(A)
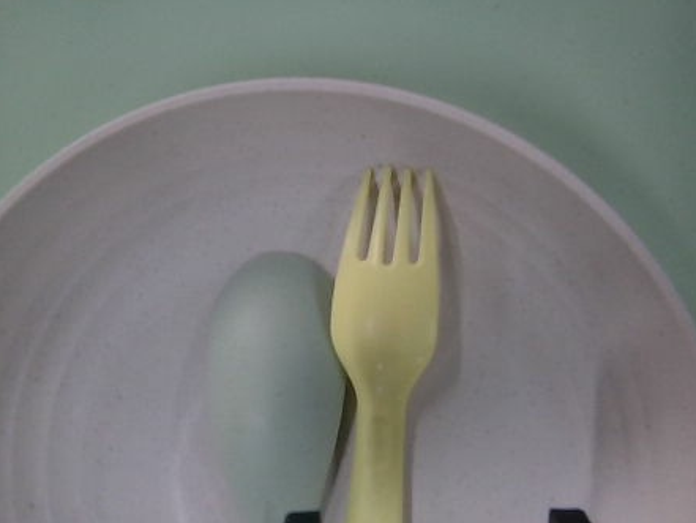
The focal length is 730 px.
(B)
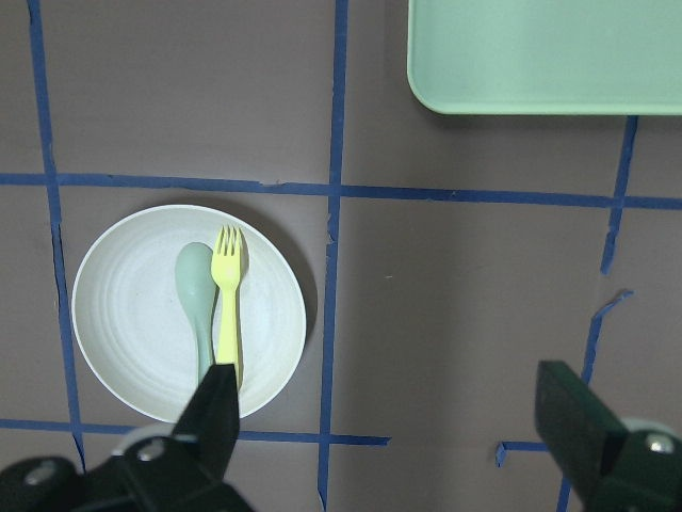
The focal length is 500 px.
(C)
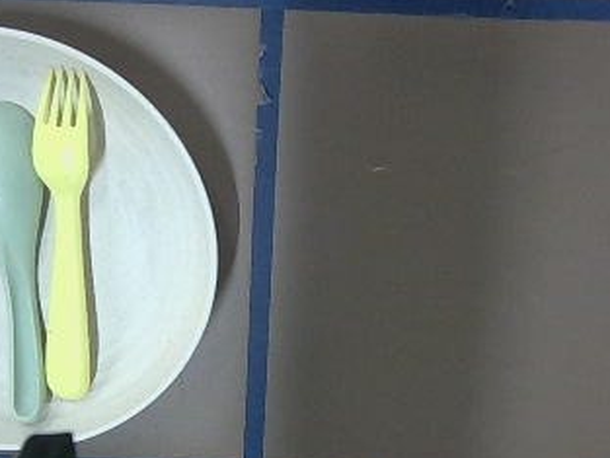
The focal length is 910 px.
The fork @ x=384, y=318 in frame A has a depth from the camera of 173 mm.
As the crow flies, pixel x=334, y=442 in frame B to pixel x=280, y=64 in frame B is 340 mm.
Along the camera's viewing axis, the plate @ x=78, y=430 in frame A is 196 mm out.
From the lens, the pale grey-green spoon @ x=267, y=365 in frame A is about 176 mm away.
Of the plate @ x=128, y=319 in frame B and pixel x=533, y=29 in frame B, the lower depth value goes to pixel x=533, y=29 in frame B.
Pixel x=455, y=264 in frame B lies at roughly 430 mm from the camera.
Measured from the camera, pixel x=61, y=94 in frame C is 386 mm away.
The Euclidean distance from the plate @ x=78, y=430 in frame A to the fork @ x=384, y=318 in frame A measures 89 mm.
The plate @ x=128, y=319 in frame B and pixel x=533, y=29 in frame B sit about 413 mm from each other.
